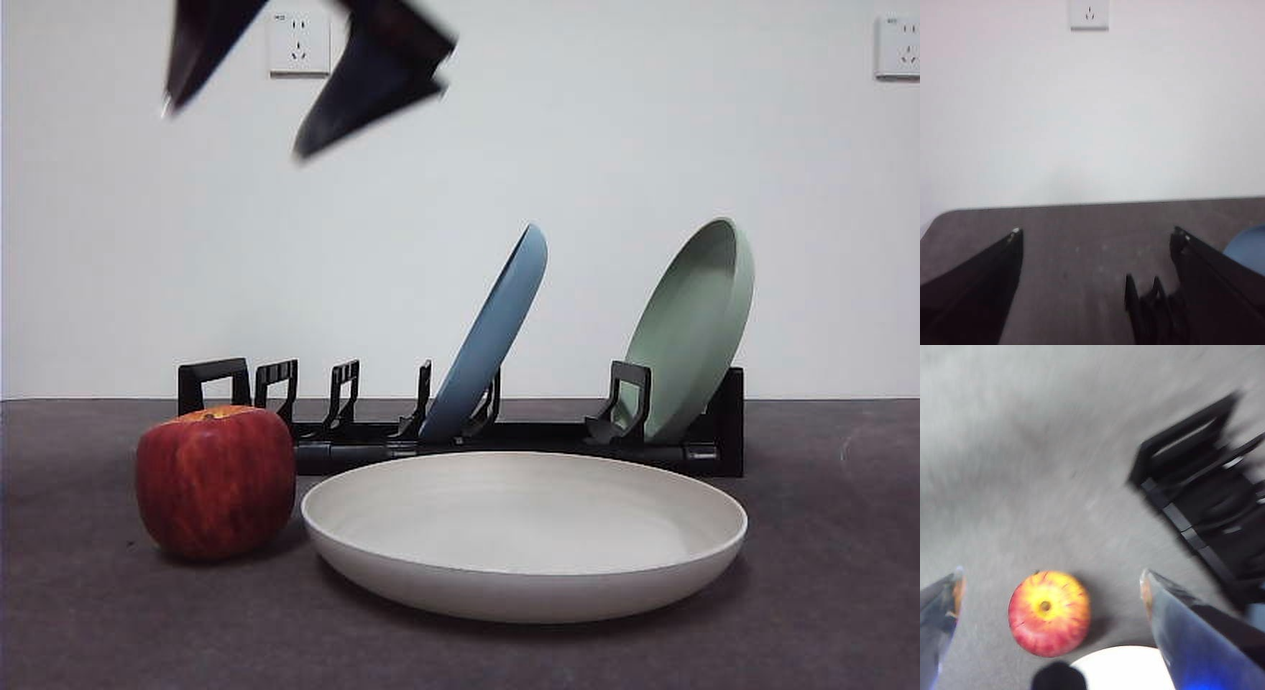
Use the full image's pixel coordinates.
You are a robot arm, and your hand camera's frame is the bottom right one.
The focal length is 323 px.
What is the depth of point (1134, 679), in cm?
28.4
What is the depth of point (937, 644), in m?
0.11
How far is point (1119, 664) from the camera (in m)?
0.28
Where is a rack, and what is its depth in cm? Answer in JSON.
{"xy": [1207, 511], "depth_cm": 32.9}
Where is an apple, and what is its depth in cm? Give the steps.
Location: (1048, 612)
Edges: (1049, 570), (1049, 657)
Apparent size = 657 - 570 = 87 px
Real size ~ 6.7 cm
Depth = focal length * real size / apparent size = 323 * 6.7 / 87 = 24.9 cm
